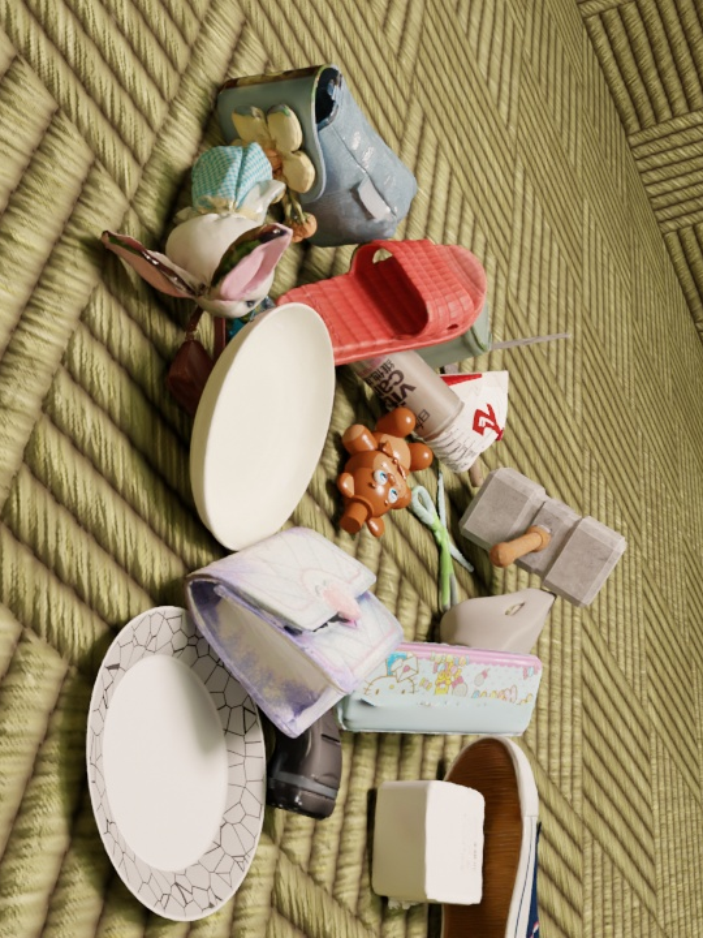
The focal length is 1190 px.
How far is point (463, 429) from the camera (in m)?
1.215
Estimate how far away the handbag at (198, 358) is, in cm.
88.2
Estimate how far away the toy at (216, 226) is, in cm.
87.8
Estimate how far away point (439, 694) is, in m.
0.959
